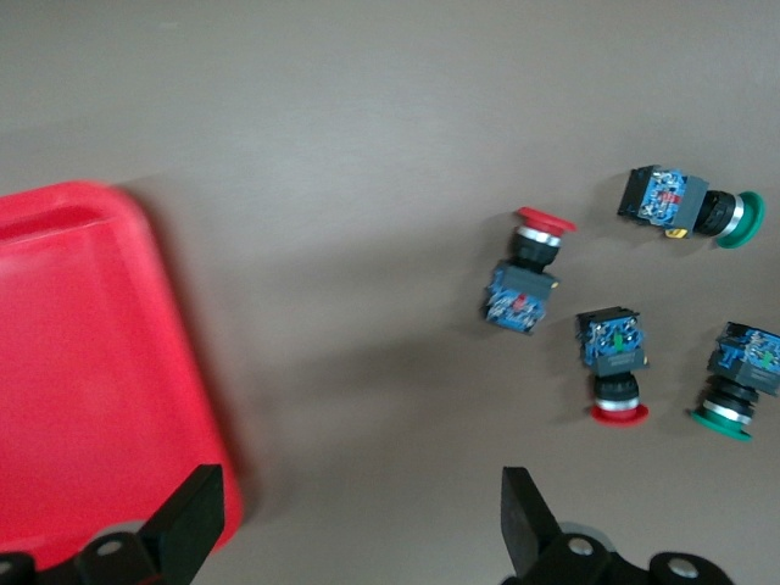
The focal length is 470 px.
- would 0.2 metres of forward travel leave the gripper short of the red tray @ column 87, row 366
Return a boolean.
- false
- Which way should I jog the tool to line it up with the red tray, left or right?
- From what I can see, left.
